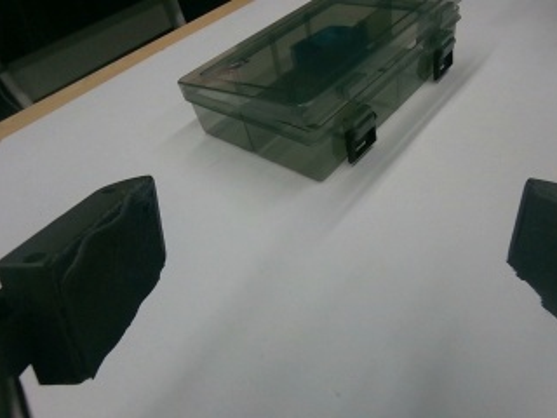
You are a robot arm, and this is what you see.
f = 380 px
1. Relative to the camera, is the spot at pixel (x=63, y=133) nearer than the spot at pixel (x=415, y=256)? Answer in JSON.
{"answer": false}
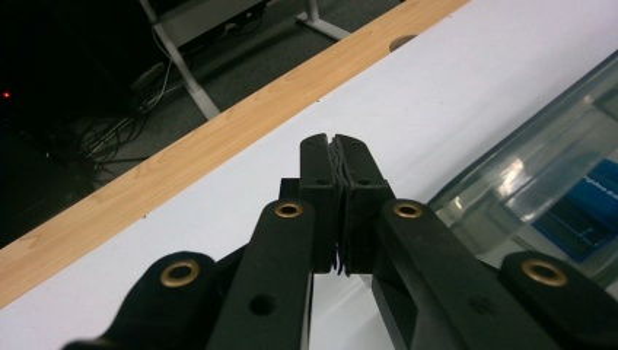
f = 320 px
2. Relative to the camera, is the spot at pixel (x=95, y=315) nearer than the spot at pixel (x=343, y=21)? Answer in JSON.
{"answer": true}
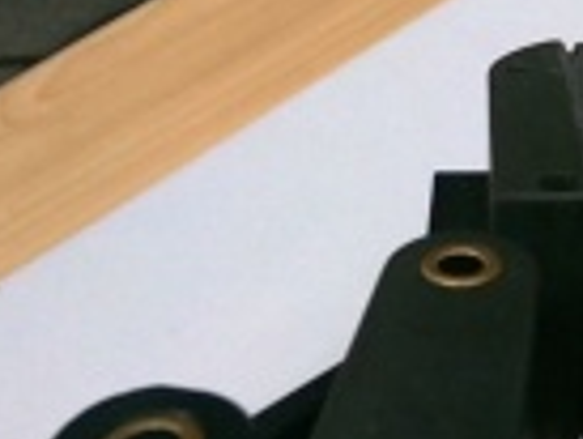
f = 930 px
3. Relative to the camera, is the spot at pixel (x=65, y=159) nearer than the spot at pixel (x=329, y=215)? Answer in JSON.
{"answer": false}
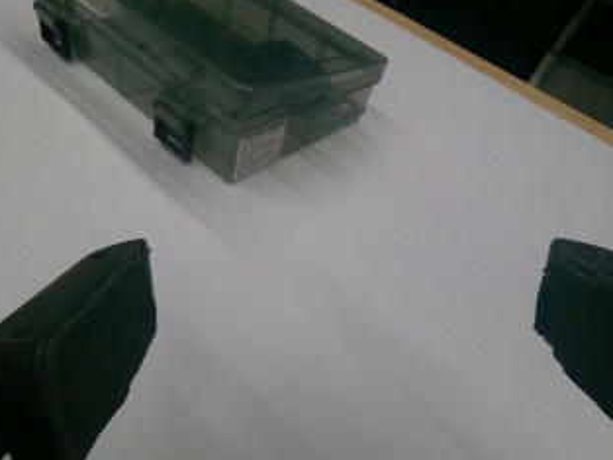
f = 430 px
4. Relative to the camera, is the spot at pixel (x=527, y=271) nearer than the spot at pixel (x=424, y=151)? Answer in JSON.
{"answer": true}
